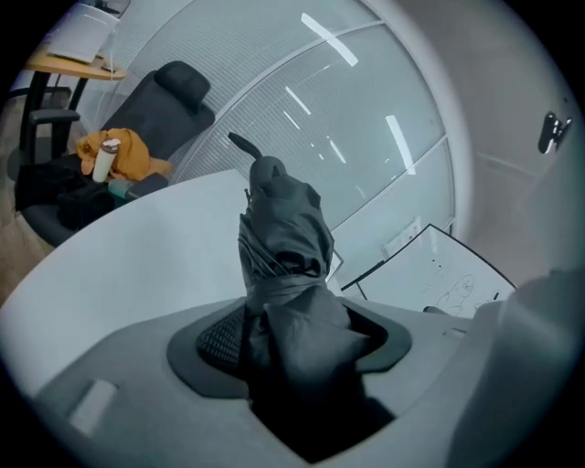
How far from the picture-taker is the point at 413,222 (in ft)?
3.753

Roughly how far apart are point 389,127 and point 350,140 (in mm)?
354

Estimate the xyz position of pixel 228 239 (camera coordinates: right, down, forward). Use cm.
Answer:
(-17.3, 1.8, 36.2)

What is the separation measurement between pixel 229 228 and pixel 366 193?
995mm

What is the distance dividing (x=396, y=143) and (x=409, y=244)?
0.883 m

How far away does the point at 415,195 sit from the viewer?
100.6 cm

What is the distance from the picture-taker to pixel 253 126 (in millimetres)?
690

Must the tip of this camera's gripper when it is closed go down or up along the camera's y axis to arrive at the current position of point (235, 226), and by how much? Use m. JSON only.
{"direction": "up", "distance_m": 0.073}

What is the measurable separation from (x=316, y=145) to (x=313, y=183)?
0.799ft

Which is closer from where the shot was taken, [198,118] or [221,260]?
[221,260]

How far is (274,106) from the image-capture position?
0.643 meters

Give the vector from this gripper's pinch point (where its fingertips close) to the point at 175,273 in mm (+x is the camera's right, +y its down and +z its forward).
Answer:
(-201, 15, 74)

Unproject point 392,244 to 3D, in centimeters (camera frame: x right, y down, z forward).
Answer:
(104.0, 12.5, 123.6)

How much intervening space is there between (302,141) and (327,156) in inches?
7.59

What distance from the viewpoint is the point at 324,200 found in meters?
0.963

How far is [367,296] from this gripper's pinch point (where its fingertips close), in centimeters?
124.5

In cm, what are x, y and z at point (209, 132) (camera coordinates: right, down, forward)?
(-50.4, -61.9, 66.6)

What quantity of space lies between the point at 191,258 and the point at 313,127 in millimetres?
914

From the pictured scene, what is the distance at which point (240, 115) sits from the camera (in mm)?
648

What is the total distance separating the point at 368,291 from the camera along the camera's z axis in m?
1.073

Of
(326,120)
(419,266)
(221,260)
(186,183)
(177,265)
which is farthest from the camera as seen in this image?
(419,266)

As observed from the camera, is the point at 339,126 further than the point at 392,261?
No

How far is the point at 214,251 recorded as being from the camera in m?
0.290

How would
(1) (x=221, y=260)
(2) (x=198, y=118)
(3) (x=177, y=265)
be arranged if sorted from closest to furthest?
(3) (x=177, y=265) → (1) (x=221, y=260) → (2) (x=198, y=118)

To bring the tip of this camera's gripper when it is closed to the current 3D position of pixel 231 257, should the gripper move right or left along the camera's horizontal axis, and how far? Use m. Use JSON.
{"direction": "left", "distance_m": 0.159}

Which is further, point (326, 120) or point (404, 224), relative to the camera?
point (404, 224)

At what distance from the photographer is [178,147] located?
547 mm
